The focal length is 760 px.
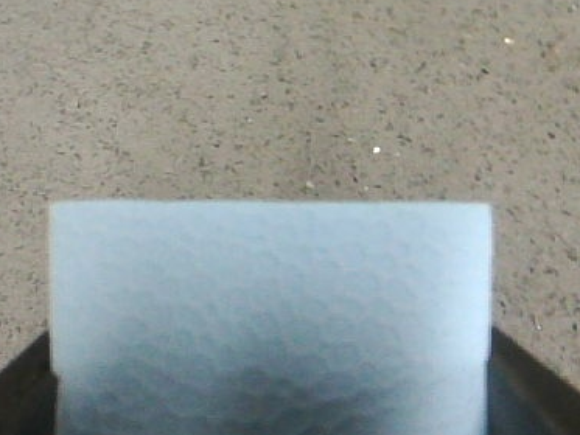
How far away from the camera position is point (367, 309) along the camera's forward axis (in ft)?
0.323

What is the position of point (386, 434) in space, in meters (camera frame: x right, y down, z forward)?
(0.012, 0.027, 0.097)

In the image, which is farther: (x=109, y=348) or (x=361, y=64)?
(x=361, y=64)

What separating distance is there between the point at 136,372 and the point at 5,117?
0.805ft

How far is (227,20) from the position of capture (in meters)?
0.310

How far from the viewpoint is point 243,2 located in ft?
1.021

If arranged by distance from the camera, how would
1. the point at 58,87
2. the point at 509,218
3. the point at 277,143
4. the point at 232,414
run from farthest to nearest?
the point at 58,87, the point at 277,143, the point at 509,218, the point at 232,414

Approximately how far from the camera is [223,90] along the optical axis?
0.299 m

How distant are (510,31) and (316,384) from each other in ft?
0.734

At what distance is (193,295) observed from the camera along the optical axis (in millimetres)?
98

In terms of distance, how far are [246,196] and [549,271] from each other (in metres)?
0.109

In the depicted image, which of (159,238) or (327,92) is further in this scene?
(327,92)

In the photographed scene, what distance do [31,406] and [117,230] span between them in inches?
0.93

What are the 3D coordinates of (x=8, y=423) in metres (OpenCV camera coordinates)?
(-0.031, 0.023, 0.085)

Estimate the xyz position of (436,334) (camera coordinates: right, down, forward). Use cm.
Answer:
(1.9, 1.5, 9.9)

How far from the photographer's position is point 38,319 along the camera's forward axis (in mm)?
282

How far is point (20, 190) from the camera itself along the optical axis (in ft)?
0.988

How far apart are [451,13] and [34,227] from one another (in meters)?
0.181

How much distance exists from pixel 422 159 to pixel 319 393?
190mm

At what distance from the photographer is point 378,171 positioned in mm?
278

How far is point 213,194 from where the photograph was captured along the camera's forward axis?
0.286 metres

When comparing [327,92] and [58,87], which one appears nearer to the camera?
[327,92]

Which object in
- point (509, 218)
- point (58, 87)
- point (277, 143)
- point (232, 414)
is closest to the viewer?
point (232, 414)
